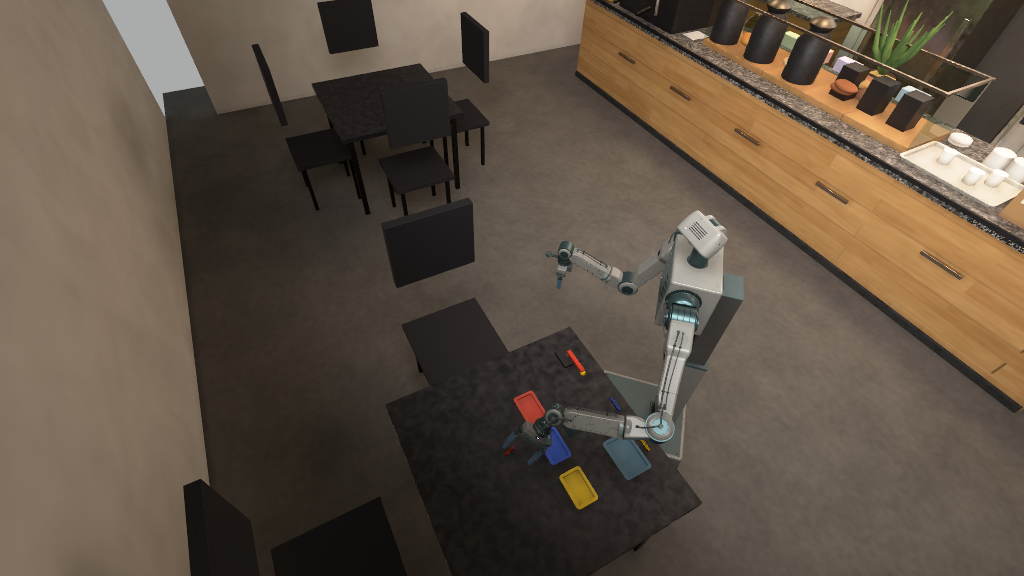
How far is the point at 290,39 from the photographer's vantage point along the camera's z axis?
5161mm

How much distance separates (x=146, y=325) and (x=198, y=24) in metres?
3.586

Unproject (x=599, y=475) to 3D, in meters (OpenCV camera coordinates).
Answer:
(0.365, 0.783, 2.030)

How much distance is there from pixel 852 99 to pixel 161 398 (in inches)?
202.18

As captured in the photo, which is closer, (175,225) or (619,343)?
(619,343)

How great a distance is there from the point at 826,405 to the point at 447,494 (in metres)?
2.604

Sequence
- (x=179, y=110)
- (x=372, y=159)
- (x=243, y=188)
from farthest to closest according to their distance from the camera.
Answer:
(x=179, y=110), (x=372, y=159), (x=243, y=188)

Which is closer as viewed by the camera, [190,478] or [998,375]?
[190,478]

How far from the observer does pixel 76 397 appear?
1.781 m

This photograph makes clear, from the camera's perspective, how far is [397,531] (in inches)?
101.58

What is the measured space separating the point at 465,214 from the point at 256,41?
412.8 cm

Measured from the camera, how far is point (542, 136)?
522.6 cm

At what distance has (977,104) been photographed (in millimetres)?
4199

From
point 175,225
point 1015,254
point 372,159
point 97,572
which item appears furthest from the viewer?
point 372,159

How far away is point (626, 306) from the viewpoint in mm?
3672

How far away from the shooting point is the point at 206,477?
2704mm

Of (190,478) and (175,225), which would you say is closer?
(190,478)

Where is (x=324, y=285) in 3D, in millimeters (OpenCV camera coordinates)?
(-1432, -19, 3714)

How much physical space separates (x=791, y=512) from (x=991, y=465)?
136.1cm

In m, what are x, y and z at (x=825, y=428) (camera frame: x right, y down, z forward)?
(1.971, 0.883, 3.056)

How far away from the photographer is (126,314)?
2461 millimetres

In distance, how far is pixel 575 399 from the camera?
2.263 m

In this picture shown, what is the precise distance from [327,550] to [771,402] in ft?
8.967
